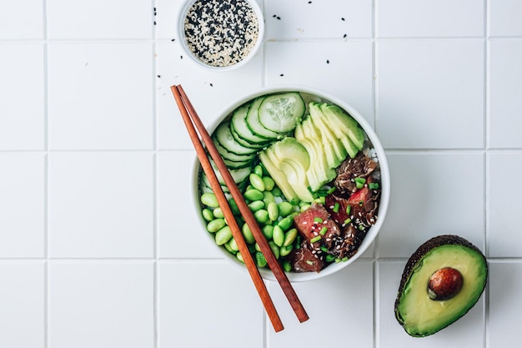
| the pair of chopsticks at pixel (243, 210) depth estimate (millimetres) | 794 |
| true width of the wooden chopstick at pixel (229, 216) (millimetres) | 6 |
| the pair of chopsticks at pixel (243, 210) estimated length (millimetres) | 231 |
